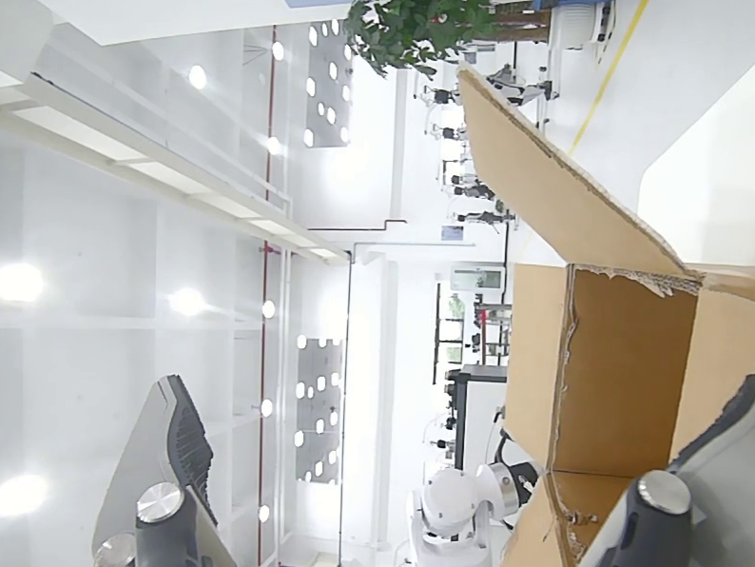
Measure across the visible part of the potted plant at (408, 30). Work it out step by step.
Real span ≈ 80.2 cm
Edges: (351, 46), (493, 9)
Span in pixels = √((493 − 351)² + (46 − 9)²) = 147 px
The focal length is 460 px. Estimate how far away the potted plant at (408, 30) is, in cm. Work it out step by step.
Depth = focal length × real span ÷ span in pixels = 460 × 80.2 ÷ 147 = 251.0 cm
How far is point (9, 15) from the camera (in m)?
2.616
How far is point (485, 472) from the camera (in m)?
0.604
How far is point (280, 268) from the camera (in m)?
5.832
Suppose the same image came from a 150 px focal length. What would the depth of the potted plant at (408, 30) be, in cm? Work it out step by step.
Depth = focal length × real span ÷ span in pixels = 150 × 80.2 ÷ 147 = 81.8 cm
